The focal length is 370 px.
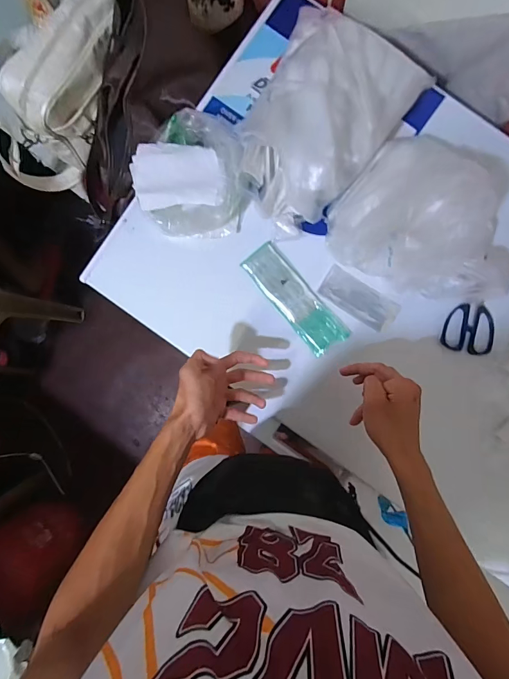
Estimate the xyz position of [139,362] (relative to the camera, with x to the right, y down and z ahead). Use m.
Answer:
(-0.474, 0.097, 1.502)

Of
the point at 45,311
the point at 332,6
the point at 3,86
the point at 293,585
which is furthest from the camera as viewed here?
the point at 45,311

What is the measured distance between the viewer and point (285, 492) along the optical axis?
17.90 inches

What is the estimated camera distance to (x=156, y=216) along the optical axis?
0.570m

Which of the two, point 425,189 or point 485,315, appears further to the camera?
point 485,315

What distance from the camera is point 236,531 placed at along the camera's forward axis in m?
0.403

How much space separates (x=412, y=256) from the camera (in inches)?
20.62

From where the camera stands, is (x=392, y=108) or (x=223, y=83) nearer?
(x=392, y=108)

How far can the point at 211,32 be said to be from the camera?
0.698 meters

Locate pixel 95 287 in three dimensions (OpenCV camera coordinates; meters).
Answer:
(-0.261, -0.084, 0.602)

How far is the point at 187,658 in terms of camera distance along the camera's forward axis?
0.215 metres

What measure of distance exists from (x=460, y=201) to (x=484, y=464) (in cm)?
40.4

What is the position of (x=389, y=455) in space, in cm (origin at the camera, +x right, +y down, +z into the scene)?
(16.2, 13.9, 43.3)

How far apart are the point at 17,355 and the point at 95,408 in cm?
33.8

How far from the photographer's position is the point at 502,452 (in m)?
0.565

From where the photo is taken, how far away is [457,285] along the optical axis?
569mm

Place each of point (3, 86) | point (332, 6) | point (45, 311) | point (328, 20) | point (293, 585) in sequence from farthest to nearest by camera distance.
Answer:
1. point (45, 311)
2. point (332, 6)
3. point (3, 86)
4. point (328, 20)
5. point (293, 585)

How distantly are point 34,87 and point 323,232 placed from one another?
484mm

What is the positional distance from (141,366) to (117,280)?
954 mm

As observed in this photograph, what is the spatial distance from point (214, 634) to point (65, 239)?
142.4cm

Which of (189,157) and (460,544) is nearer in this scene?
(460,544)

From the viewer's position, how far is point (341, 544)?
0.395 m

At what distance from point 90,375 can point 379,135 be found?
1.317 meters
